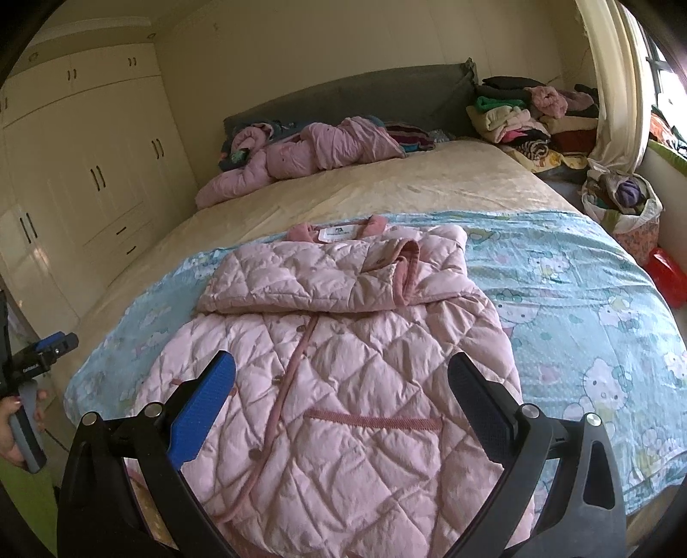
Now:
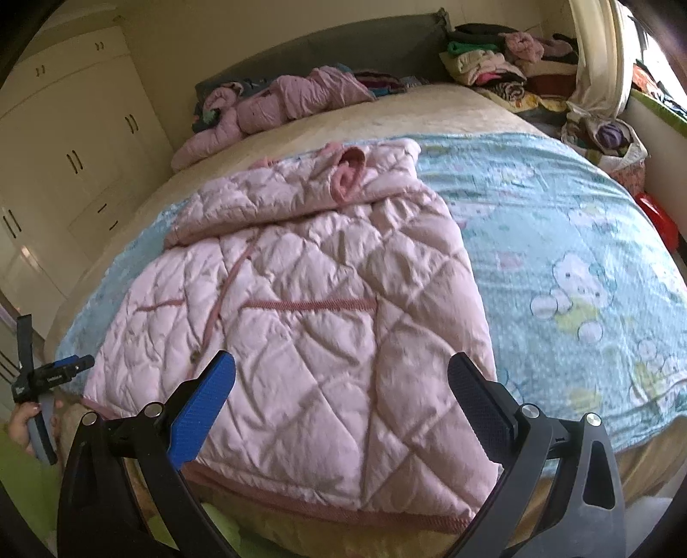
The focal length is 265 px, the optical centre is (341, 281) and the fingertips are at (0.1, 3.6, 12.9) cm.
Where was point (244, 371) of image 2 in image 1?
[320, 480]
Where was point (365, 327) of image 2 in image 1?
[433, 447]
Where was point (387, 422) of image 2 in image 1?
[451, 523]
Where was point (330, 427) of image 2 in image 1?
[406, 530]
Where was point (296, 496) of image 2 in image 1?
out of view
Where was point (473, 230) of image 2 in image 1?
[519, 339]
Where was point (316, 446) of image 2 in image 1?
[395, 545]
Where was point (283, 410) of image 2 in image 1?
[362, 517]
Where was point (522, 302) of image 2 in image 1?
[557, 413]
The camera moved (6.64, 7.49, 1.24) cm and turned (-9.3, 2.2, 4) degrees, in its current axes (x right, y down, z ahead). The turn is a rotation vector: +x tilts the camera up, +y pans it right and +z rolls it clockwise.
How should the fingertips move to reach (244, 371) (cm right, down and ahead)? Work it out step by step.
In image 1: (320, 480)
Lens distortion: too large to triangulate
Estimated depth ≈ 20.0 cm
Right of the camera ≈ -8.1 cm
Down from the camera ≈ 7.4 cm
Offset = (right, down, depth) - fingertips = (-8.1, 7.4, 20.0) - (0.1, 3.6, 12.9) = (-8.2, 3.8, 7.1) cm
Between the fingers? no
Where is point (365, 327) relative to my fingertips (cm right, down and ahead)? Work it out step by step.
In image 1: (433, 447)
Lens distortion: too large to triangulate
Estimated depth ≈ 20.5 cm
Right of the camera = (x - centre x) · depth / focal length = (365 - 341) · 20.5 / 265 = 1.9 cm
Down from the camera = (y - centre y) · depth / focal length = (327 - 281) · 20.5 / 265 = 3.6 cm
Offset = (right, down, depth) - fingertips = (1.9, 3.6, 20.5) - (0.1, 3.6, 12.9) = (1.8, 0.0, 7.6) cm
Between the fingers? no
